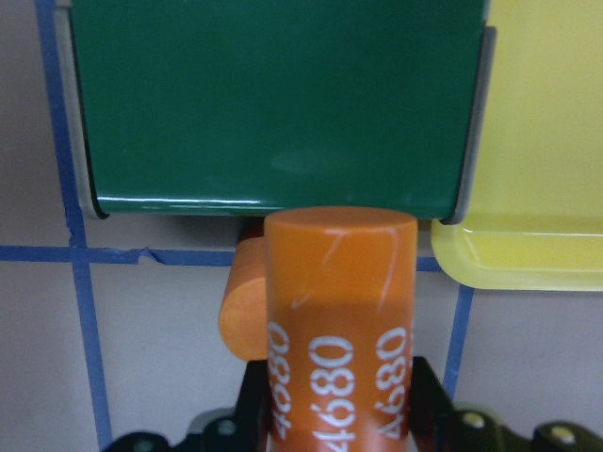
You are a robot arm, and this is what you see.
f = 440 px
Question: Tell me the distance between the camera and the spot at pixel 293,325.
[1] 64.1 centimeters
[2] 12.1 centimeters
[3] 36.8 centimeters
[4] 21.2 centimeters
Answer: 2

Question: How far away from the viewer does the spot at pixel 555,377 sit?
[1] 56.0 centimeters
[2] 30.7 centimeters
[3] 102.2 centimeters
Answer: 2

Question: At what distance from the camera does the spot at pixel 419,399 appear?
[1] 13.3 centimeters
[2] 19.3 centimeters
Answer: 1

